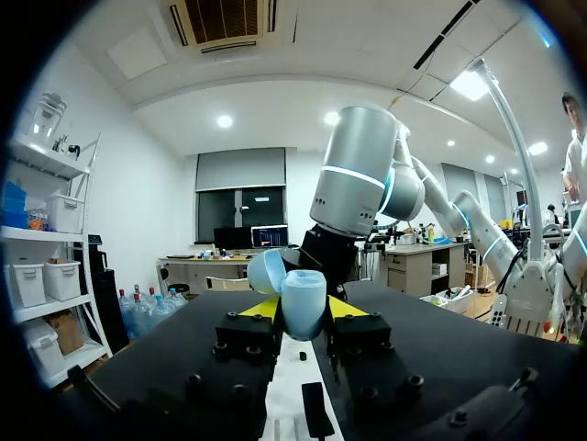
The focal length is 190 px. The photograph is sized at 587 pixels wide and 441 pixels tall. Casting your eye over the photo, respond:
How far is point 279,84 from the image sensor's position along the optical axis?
1552 mm

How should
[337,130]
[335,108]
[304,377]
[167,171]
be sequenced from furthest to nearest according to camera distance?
[167,171]
[335,108]
[337,130]
[304,377]

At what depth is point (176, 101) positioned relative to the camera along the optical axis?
145.4 cm

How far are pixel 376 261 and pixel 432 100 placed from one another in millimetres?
2290

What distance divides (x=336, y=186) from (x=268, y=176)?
2983mm

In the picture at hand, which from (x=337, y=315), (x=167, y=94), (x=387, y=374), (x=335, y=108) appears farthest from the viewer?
(x=335, y=108)

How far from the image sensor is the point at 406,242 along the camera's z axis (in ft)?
7.995

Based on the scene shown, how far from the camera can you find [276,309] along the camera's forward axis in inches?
4.29

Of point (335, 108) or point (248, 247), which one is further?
point (248, 247)

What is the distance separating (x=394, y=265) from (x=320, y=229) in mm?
1868

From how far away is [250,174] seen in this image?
3.041 m

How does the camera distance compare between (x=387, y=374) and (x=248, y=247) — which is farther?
(x=248, y=247)

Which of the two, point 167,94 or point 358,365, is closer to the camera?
point 358,365

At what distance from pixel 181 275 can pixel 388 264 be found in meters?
3.012

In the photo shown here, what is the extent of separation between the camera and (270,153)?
3.093 metres

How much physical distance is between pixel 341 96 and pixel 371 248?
1.832m

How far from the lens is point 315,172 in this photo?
314.2 cm

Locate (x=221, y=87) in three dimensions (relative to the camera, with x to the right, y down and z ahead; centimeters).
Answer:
(-81.5, -137.0, 145.6)

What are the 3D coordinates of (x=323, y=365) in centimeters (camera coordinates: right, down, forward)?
(3.1, 20.9, 23.1)

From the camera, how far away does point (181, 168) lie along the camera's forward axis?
2778 millimetres

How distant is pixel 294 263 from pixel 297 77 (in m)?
1.935

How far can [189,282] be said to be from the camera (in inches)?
103.38

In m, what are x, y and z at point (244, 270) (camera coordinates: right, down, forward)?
(-0.781, 0.617, 2.458)
